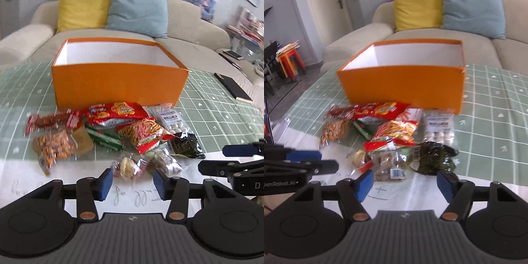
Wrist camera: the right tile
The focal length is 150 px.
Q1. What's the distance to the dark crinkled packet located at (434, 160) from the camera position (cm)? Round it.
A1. 24 centimetres

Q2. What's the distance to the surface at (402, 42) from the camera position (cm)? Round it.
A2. 43 centimetres

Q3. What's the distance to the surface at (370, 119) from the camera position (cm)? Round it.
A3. 31 centimetres

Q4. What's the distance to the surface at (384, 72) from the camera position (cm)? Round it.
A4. 30 centimetres

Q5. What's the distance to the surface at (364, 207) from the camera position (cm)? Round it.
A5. 23 centimetres

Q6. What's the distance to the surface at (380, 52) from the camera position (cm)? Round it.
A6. 48 centimetres

